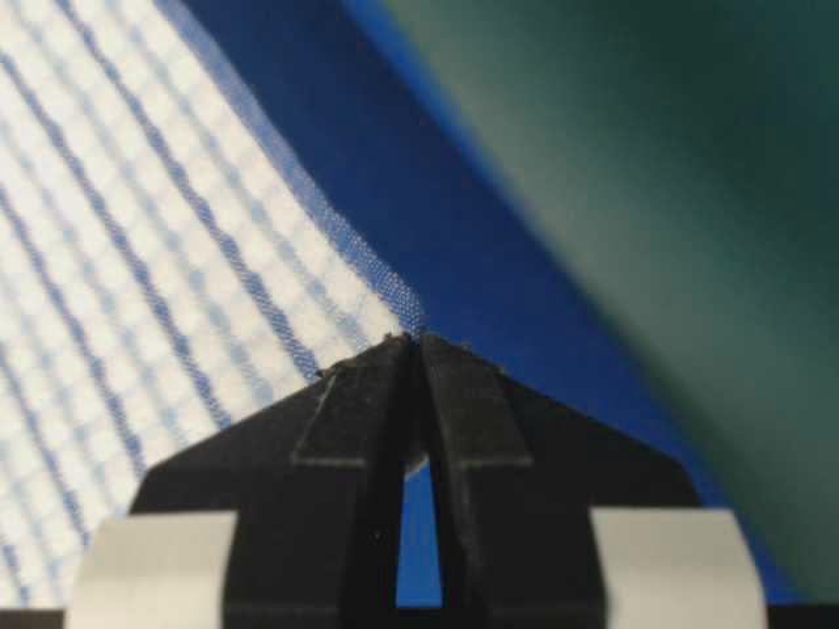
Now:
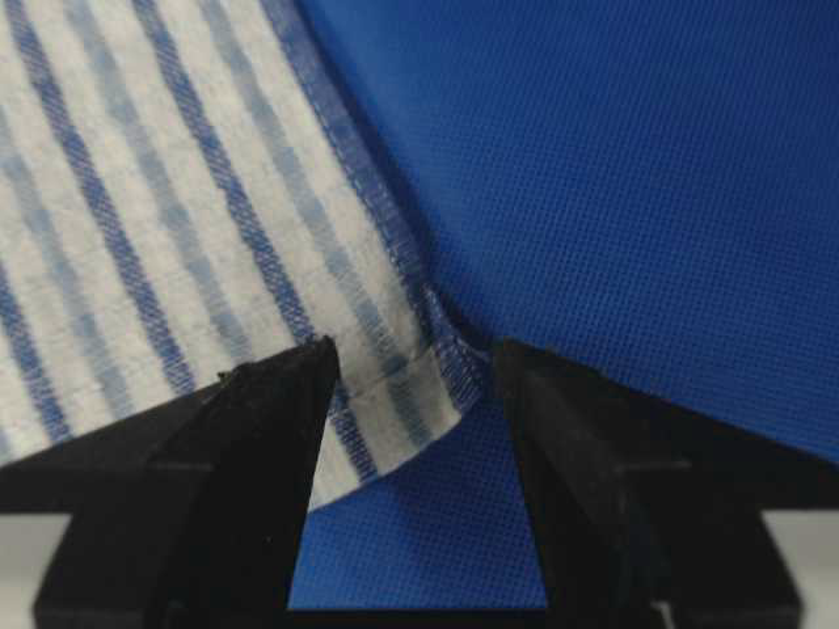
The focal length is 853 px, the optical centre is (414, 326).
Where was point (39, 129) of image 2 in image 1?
out of view
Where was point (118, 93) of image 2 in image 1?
out of view
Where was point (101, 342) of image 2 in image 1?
out of view
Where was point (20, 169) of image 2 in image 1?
out of view
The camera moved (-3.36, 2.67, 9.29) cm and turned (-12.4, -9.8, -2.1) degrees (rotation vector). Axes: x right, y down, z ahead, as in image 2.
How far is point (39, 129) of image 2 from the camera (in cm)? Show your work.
Same point in image 1: out of view, so can't triangulate
Depth by eye ≈ 19.9 cm
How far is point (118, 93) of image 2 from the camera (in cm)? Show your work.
Same point in image 1: out of view, so can't triangulate
Depth by eye ≈ 19.9 cm
